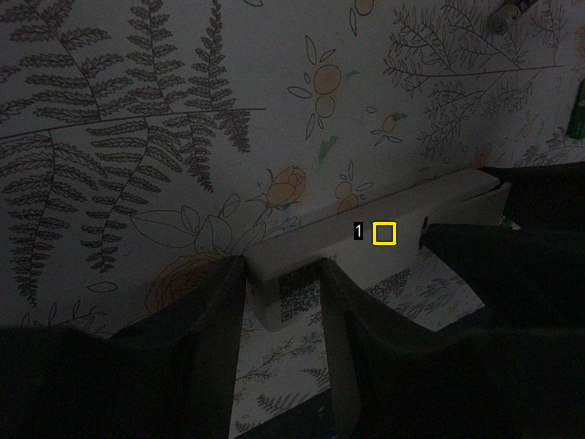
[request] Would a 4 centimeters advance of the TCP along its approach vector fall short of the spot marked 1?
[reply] no
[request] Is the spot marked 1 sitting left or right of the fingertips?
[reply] right
